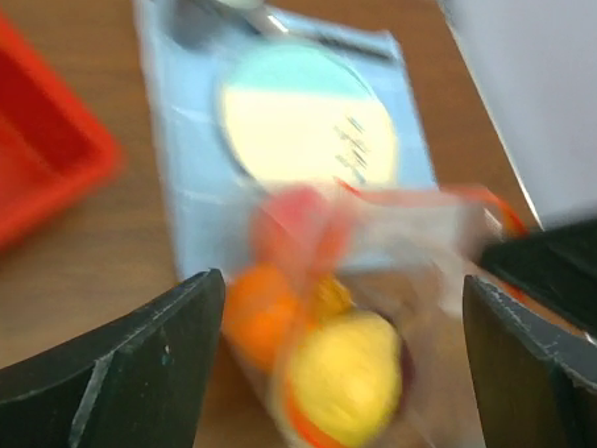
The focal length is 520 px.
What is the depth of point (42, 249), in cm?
36.5
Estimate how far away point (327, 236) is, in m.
0.258
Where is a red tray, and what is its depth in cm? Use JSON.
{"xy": [37, 152], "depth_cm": 37.9}
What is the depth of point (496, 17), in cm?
79.3
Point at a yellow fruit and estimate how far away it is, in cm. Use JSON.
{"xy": [344, 372], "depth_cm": 30.0}
